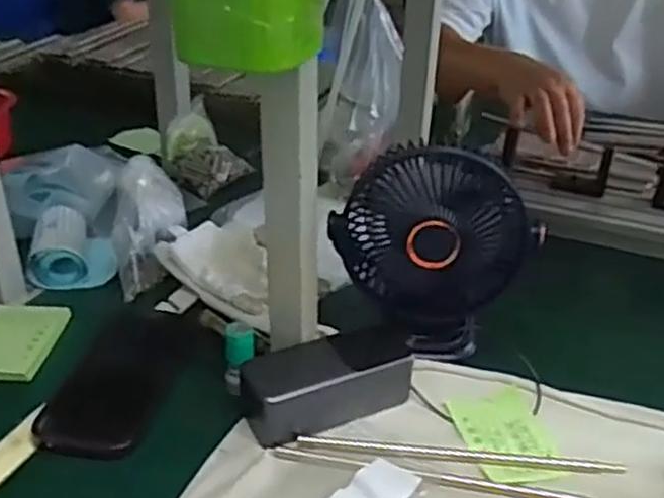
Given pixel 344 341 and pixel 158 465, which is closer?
pixel 158 465

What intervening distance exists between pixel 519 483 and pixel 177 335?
32.9 cm

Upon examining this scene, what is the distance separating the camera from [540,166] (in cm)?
95.8

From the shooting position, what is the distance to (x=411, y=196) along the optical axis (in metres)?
0.630

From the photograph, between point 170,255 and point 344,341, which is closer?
point 344,341

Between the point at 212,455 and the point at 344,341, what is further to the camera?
the point at 344,341

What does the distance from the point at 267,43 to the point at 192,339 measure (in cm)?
34.2

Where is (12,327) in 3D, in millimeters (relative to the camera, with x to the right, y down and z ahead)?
(-287, 72, 684)

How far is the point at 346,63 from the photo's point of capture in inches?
36.40

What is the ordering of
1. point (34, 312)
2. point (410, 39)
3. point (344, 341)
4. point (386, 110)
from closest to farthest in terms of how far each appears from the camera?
point (344, 341), point (34, 312), point (410, 39), point (386, 110)

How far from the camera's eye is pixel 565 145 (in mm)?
899

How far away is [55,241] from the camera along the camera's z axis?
0.781 metres

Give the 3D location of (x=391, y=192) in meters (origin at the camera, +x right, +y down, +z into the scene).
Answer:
(0.049, -0.046, 0.627)

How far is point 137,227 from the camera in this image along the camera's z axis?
75.2 centimetres

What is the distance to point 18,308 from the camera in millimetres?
719

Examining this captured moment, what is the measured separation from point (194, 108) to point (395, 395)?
22.26 inches

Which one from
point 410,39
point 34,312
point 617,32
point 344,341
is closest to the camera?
point 344,341

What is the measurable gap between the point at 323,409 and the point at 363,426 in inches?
1.38

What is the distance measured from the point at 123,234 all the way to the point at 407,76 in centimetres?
34.1

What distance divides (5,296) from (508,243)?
0.469 meters

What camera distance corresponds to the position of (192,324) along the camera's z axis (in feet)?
2.317

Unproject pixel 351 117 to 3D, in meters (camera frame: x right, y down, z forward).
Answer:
(0.023, -0.157, 0.928)

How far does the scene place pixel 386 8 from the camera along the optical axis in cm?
87.7
